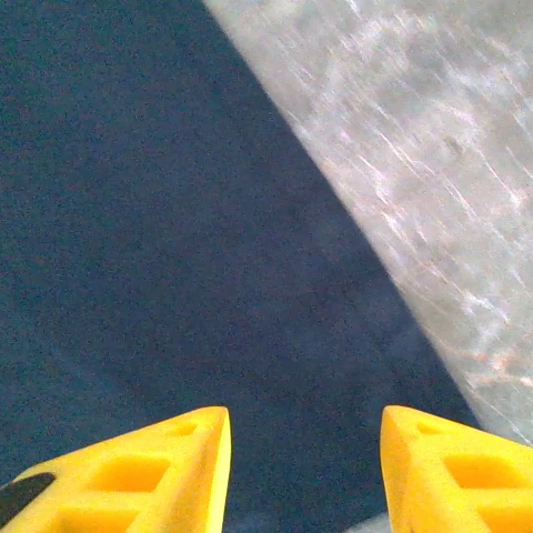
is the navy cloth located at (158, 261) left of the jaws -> Yes.
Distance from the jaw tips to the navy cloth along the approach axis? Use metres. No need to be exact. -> 0.16m.
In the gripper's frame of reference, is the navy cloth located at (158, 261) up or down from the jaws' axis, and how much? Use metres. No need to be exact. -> Down 0.04m.
